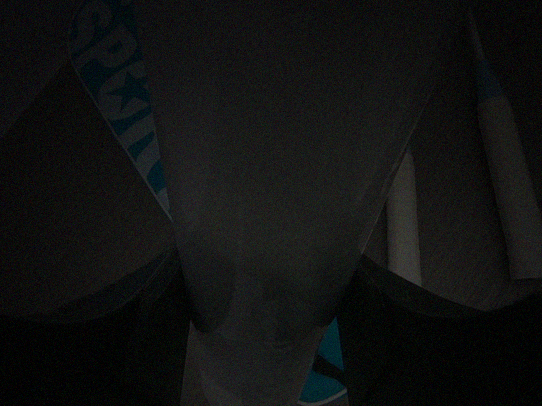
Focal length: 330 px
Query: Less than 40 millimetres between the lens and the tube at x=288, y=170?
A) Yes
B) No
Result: B) No
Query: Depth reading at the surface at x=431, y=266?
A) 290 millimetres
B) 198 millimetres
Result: A) 290 millimetres
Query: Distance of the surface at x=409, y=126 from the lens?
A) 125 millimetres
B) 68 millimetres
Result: B) 68 millimetres
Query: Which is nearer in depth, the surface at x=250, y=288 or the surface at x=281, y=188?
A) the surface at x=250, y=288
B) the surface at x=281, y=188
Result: B) the surface at x=281, y=188
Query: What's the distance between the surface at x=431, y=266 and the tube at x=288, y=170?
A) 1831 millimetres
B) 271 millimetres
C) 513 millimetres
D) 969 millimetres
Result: B) 271 millimetres
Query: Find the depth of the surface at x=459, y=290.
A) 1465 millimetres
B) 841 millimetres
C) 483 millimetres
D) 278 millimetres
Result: D) 278 millimetres
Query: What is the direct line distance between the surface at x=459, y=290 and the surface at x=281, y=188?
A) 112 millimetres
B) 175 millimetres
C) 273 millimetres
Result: C) 273 millimetres
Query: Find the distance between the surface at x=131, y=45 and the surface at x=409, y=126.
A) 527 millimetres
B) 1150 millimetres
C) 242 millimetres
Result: A) 527 millimetres
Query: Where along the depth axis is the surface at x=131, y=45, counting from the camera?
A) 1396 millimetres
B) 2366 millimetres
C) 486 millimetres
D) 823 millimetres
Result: C) 486 millimetres
